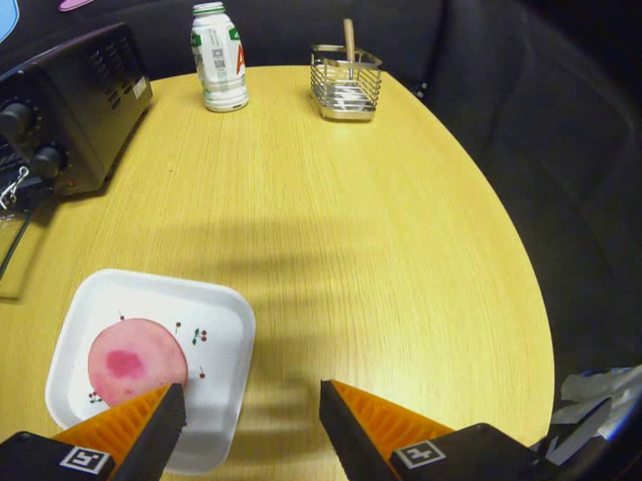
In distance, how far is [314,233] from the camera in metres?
0.25

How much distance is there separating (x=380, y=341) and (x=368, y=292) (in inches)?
1.71

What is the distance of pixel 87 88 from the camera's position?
0.19 m

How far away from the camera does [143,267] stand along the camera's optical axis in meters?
0.21

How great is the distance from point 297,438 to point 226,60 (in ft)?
1.47

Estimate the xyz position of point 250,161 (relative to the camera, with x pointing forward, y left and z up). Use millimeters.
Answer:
(296, 71, 97)

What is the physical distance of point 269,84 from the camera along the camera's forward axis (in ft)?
1.41

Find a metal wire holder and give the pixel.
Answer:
[345,83]

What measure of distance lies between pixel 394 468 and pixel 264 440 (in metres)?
0.12

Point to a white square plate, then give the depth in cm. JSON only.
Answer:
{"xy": [211, 330], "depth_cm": 18.4}

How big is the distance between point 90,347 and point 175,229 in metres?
0.14

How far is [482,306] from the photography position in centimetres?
22.0

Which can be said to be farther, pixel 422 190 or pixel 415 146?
pixel 415 146

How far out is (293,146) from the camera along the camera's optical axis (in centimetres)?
31.7

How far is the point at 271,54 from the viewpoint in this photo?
581mm

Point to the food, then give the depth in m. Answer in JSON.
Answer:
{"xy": [134, 361], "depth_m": 0.155}

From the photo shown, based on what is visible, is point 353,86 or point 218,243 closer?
point 218,243

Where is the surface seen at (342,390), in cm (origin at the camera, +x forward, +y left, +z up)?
(12.5, -1.4, -8.2)

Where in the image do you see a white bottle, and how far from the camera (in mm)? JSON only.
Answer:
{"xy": [220, 56], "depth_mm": 284}

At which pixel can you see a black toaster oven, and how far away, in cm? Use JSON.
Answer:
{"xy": [49, 128], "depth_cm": 16.0}

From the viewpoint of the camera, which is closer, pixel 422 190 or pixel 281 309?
pixel 281 309

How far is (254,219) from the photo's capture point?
25.0 cm
